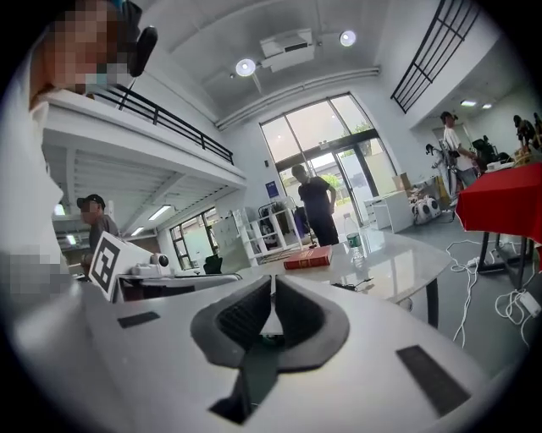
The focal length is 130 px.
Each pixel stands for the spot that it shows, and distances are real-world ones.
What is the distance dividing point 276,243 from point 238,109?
4.415 m

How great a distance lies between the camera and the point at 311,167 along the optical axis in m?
3.575

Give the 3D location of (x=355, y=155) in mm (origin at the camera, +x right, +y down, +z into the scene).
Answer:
(2476, -1746, 3233)

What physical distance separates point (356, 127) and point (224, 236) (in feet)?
17.353

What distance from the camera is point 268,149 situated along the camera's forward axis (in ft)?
12.123

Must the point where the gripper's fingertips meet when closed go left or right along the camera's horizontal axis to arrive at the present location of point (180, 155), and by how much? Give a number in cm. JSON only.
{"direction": "left", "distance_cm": 157.2}

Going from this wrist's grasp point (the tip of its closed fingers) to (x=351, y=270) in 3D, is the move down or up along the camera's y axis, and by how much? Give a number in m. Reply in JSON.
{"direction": "down", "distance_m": 0.192}

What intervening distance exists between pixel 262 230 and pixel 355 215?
265.0cm

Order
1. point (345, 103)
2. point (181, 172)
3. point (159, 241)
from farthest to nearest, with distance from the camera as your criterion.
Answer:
point (159, 241), point (345, 103), point (181, 172)

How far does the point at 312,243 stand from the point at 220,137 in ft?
13.849

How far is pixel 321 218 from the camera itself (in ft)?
6.028

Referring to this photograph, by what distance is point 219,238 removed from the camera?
3.670 metres

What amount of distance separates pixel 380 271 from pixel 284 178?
11.781 feet

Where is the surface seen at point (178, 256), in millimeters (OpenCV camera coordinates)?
(-4151, 1914, 4710)

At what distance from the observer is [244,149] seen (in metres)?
3.844

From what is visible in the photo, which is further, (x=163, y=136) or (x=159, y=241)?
(x=159, y=241)

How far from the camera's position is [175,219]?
4550mm

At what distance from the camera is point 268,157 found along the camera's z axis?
3.654 m

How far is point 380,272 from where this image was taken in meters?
0.359

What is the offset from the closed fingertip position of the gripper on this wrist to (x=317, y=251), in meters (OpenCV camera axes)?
(0.281, 0.183, 0.635)

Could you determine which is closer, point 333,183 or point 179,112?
point 179,112

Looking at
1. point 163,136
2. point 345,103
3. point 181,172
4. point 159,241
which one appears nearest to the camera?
point 163,136

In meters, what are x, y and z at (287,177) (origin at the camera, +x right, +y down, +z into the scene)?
(0.448, -1.085, 3.715)

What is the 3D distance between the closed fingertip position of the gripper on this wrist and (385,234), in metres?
0.893

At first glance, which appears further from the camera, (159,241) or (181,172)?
(159,241)

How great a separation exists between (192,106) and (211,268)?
14.122 feet

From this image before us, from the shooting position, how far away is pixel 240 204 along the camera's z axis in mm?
3890
